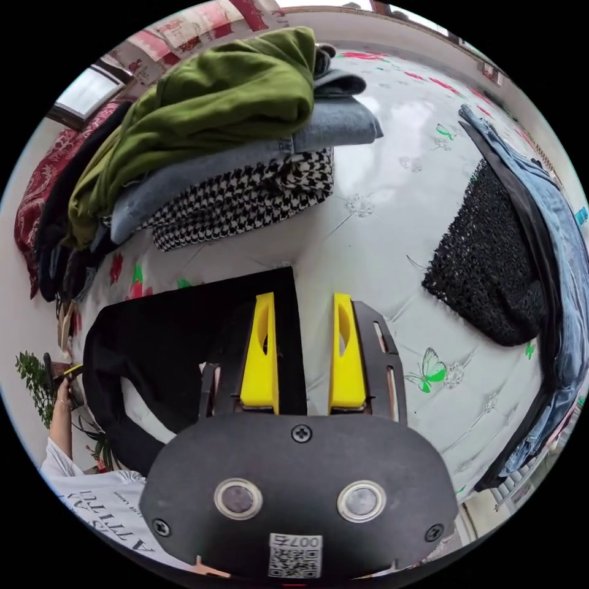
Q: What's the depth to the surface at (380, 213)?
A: 164 millimeters
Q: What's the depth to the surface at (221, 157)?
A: 77 millimeters
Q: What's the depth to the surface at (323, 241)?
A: 176 millimeters
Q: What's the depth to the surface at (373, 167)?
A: 168 millimeters
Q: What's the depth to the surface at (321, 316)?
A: 172 millimeters
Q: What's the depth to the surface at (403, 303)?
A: 156 millimeters
